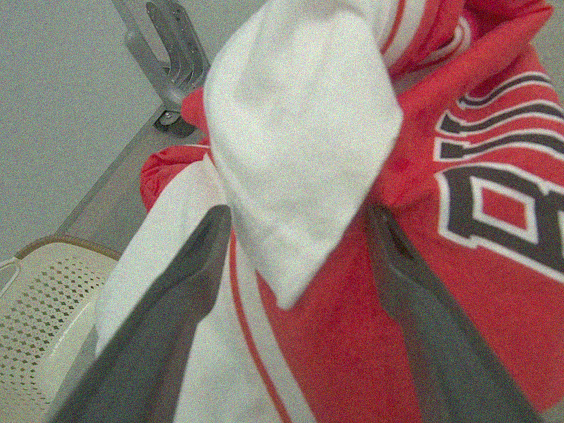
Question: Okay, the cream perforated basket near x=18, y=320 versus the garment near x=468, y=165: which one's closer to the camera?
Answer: The garment.

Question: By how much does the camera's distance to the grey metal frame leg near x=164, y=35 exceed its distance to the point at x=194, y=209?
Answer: 61.3 cm.

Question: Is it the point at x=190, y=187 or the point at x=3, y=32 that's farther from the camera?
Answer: The point at x=3, y=32.

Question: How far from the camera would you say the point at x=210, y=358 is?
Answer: 12.5 cm.

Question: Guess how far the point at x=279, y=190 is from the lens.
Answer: 8.8 cm.

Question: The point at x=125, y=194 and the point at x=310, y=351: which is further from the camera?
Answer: The point at x=125, y=194.

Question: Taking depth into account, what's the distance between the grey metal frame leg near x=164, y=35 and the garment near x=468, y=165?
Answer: 84.9 cm.

